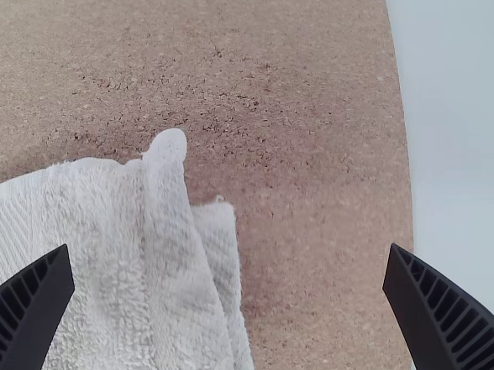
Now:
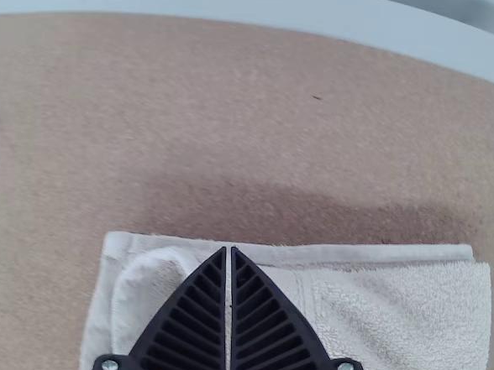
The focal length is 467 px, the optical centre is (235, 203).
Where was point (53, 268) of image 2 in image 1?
out of view
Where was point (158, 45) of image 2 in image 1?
out of view
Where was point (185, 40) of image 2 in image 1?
out of view
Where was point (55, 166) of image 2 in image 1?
out of view
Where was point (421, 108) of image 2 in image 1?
out of view
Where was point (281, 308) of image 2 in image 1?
on the gripper
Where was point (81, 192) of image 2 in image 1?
out of view
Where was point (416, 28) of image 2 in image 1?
out of view
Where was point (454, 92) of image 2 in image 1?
out of view
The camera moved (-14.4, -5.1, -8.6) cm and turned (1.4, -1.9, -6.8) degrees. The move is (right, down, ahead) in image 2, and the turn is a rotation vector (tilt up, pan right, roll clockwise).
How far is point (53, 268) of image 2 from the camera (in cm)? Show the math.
Same point in image 1: out of view, so can't triangulate
Depth by eye ≈ 24.5 cm
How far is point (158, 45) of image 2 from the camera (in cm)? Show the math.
Same point in image 1: out of view, so can't triangulate
Depth by eye ≈ 28.5 cm
